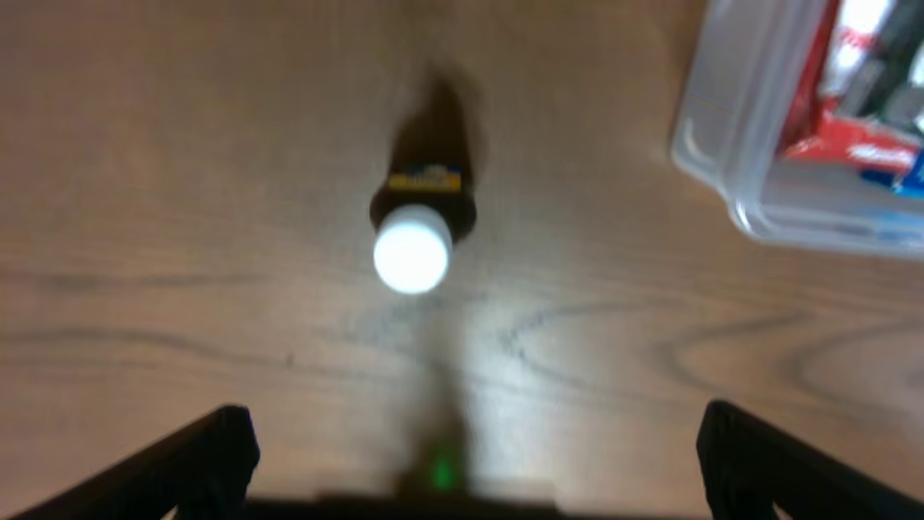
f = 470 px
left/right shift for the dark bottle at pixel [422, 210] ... 0.6 in to the left
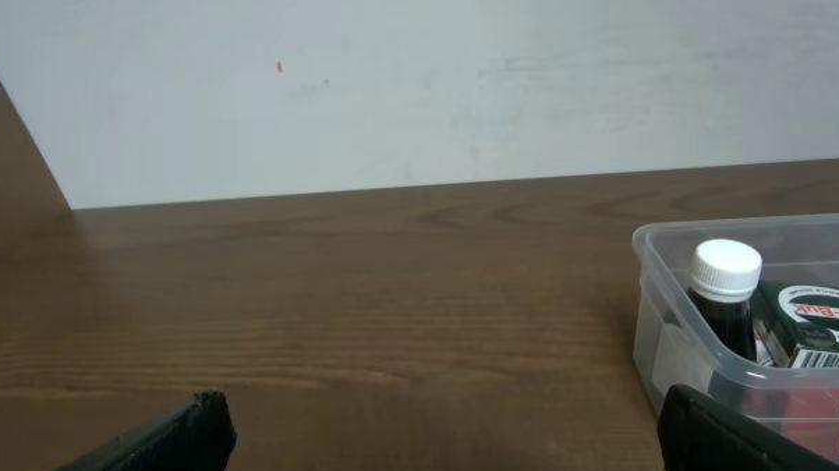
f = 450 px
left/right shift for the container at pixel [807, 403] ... 6.5 in to the right
